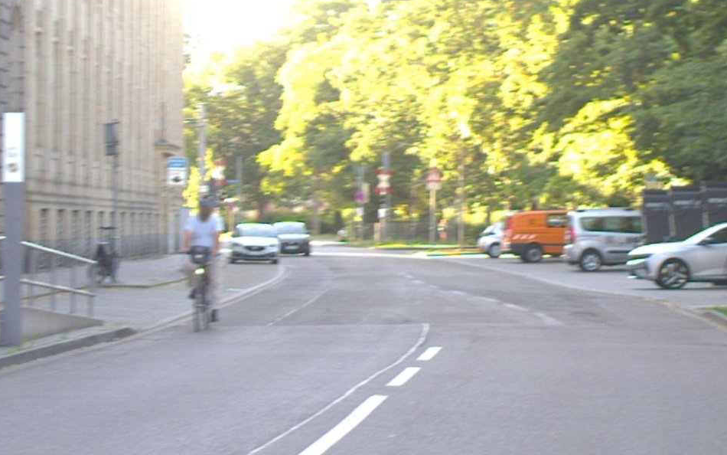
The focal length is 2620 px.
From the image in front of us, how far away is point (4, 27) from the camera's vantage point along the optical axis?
172ft

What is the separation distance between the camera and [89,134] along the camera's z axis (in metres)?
69.1

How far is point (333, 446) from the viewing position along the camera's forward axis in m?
16.5

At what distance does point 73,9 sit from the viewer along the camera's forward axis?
208ft

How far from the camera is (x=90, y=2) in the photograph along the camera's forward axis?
6897 centimetres

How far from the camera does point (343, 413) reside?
19.3 metres

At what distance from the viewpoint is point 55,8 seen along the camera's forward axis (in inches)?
2358

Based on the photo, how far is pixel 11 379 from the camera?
23.4m

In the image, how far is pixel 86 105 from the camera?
66.2m
